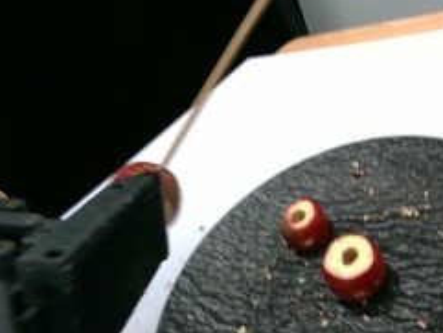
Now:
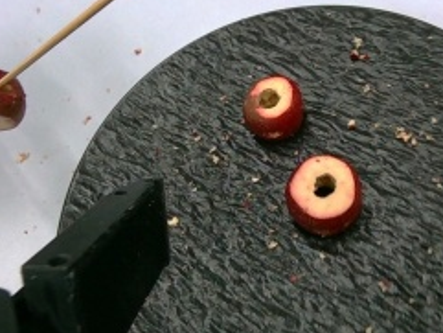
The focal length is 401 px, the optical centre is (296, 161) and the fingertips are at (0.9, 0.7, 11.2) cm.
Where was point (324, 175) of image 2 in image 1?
[348, 249]
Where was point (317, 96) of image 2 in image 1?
[336, 210]
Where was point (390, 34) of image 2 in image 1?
[377, 151]
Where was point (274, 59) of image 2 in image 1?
[300, 196]
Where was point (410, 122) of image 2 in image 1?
[410, 201]
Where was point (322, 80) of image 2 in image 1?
[338, 198]
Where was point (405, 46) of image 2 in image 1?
[390, 156]
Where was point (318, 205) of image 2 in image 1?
[348, 269]
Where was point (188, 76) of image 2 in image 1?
[239, 225]
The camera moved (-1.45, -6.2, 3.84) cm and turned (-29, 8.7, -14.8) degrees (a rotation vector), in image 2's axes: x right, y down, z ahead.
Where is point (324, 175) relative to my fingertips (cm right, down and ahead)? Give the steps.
In image 1: (348, 249)
Lens distortion: small
Without the rotation = (348, 249) rotated by (29, -8.7, 14.8) degrees = (289, 46)
Disparity in y = 46 - 175 = -129 px
Pixels from centre = 46 - 161 = -115 px
Depth = (focal length · move down - pixels from centre · move ahead) / disparity = (401 · (-6.2) - (-115) · 3.84) / (-129) = (-2486.2 - (-441.6)) / (-129) = -2044.6 / (-129) = 15.8 cm
Right of the camera = (x - centre x) · depth / focal length = (324 - 296) · 15.8 / 401 = 1.1 cm
Down from the camera = (y - centre y) · depth / focal length = (175 - 161) · 15.8 / 401 = 0.6 cm
Offset = (right, down, depth) - fingertips = (1.1, 0.6, 15.8) - (0.9, 0.7, 11.2) = (0.2, -0.1, 4.6) cm
Would closing now pinch that exact spot? no
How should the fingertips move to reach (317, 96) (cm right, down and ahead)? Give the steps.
In image 1: (336, 210)
Lens distortion: small
Without the rotation = (336, 210) rotated by (29, -8.7, 14.8) degrees = (288, 2)
Disparity in y = 2 - 96 = -94 px
Pixels from centre = 2 - 161 = -159 px
Depth = (focal length · move down - pixels from centre · move ahead) / disparity = (401 · (-6.2) - (-159) · 3.84) / (-94) = (-2486.2 - (-610.56)) / (-94) = -1875.64 / (-94) = 20.0 cm
Right of the camera = (x - centre x) · depth / focal length = (317 - 296) · 20.0 / 401 = 1.0 cm
Down from the camera = (y - centre y) · depth / focal length = (96 - 161) · 20.0 / 401 = -3.2 cm
Offset = (right, down, depth) - fingertips = (1.0, -3.2, 20.0) - (0.9, 0.7, 11.2) = (0.1, -3.9, 8.8) cm
Would closing now pinch that exact spot? no
